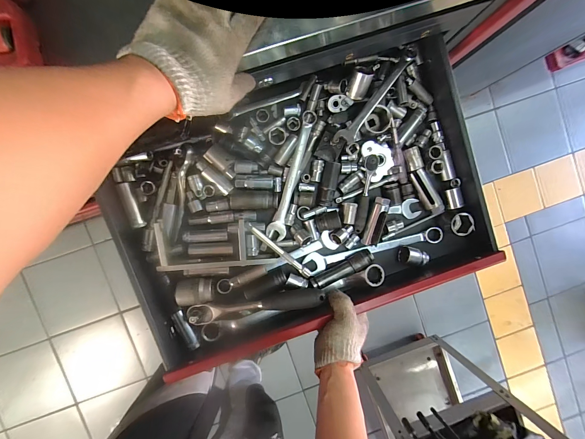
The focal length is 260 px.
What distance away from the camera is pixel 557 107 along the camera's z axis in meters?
1.148

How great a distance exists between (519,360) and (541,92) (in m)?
1.300

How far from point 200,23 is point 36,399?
1.634 meters

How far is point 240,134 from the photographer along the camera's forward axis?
1.489 feet

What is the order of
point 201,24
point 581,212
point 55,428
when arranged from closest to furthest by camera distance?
point 201,24
point 55,428
point 581,212

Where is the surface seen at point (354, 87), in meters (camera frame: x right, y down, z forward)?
(0.104, -0.223, 0.441)

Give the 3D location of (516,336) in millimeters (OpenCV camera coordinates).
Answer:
(1133, 590, 1326)

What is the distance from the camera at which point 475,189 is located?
0.455 metres

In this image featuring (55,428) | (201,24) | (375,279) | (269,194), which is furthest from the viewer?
(55,428)

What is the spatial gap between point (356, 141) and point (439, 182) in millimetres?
177

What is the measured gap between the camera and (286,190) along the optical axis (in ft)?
1.534

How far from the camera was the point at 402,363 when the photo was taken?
1.162 meters

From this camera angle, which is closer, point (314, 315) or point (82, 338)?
point (314, 315)

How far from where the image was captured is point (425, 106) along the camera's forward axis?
1.557 feet

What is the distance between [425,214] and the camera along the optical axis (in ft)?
1.630

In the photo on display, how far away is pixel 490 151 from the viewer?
48.50 inches

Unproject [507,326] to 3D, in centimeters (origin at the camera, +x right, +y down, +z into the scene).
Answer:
(102.3, 51.0, 124.8)

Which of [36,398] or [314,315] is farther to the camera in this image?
[36,398]

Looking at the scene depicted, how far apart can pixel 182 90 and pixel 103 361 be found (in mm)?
1309

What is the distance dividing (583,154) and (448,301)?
87.8 cm

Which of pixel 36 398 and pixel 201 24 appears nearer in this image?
pixel 201 24

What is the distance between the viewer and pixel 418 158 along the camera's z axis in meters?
0.463

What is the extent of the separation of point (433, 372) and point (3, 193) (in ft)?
4.729
